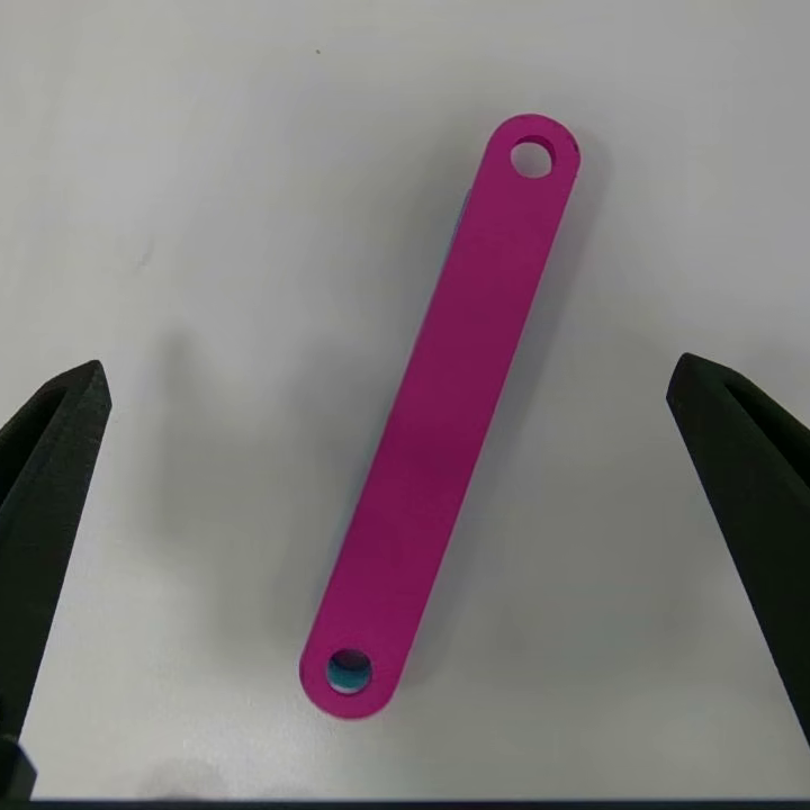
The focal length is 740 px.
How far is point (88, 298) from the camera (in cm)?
16.8
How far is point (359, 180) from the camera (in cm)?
17.0
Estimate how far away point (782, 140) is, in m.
0.168
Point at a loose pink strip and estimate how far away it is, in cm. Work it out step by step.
Location: (446, 417)
Edges: (333, 716), (549, 118)
Size in the image = sqrt((549 - 333)**2 + (716 - 118)**2) = 636 px
Actual size ~ 13.2 cm
Distance = focal length * actual size / size in the image = 740 * 13.2 / 636 = 15.4 cm
